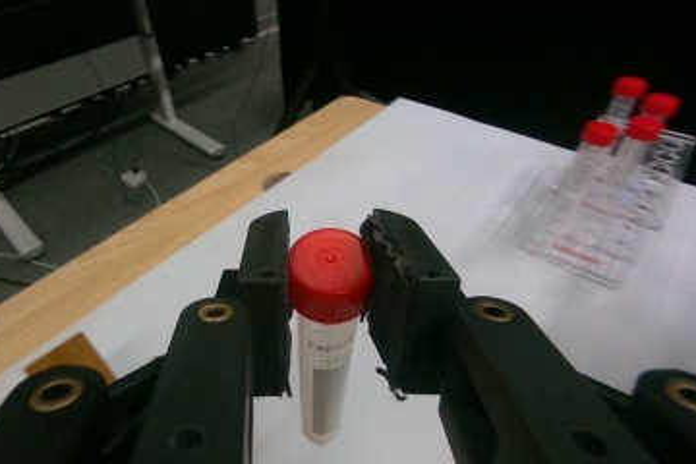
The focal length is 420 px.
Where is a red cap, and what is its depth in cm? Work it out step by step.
Pixel: (331, 271)
Opposite edges: (330, 229), (330, 323)
Size in the image = 323 - 229 = 94 px
Actual size ≈ 2.0 cm
Depth = focal length × actual size / size in the image = 420 × 2.0 / 94 = 8.9 cm
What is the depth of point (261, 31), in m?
2.639
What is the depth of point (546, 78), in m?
0.964
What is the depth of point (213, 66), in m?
2.337
